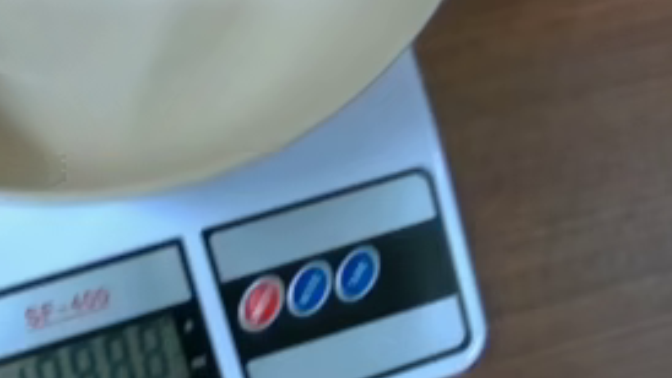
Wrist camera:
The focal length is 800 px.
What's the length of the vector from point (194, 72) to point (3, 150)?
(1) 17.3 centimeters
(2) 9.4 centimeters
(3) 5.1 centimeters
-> (3) 5.1 centimeters
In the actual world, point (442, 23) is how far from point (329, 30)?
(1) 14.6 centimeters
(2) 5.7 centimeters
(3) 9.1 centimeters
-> (3) 9.1 centimeters
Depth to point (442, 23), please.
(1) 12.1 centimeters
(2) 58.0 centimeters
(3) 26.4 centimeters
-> (3) 26.4 centimeters
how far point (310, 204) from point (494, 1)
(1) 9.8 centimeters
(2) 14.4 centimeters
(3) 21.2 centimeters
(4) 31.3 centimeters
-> (1) 9.8 centimeters
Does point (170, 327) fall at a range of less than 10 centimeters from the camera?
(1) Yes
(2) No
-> (2) No
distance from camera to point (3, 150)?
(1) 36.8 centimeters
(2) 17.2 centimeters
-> (2) 17.2 centimeters
